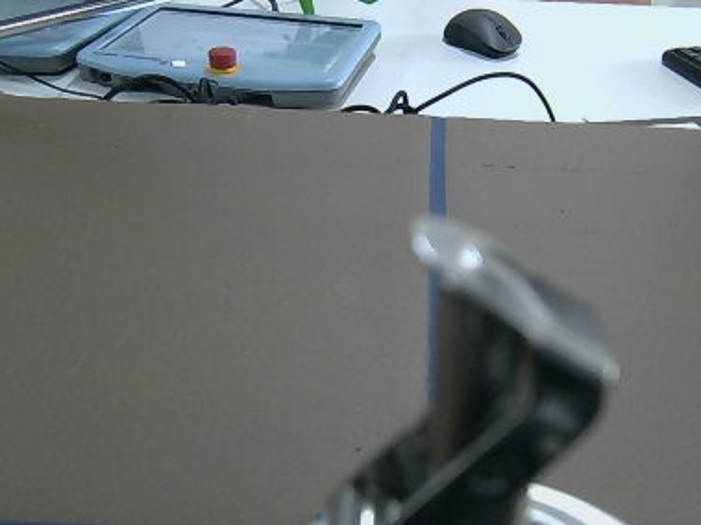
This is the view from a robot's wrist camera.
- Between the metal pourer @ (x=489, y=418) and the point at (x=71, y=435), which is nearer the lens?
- Between the point at (x=71, y=435) and the metal pourer @ (x=489, y=418), the one that comes first in depth is the metal pourer @ (x=489, y=418).
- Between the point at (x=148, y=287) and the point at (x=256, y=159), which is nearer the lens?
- Between the point at (x=256, y=159) and the point at (x=148, y=287), the one that comes first in depth is the point at (x=148, y=287).
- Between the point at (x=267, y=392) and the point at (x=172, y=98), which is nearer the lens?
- Between the point at (x=172, y=98) and the point at (x=267, y=392), the one that comes first in depth is the point at (x=267, y=392).
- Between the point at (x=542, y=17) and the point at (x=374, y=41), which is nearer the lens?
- Between the point at (x=374, y=41) and the point at (x=542, y=17), the one that comes first in depth is the point at (x=374, y=41).
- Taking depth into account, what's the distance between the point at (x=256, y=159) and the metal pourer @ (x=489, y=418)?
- distance from the point at (x=256, y=159) to the metal pourer @ (x=489, y=418) is roughly 17.1 inches
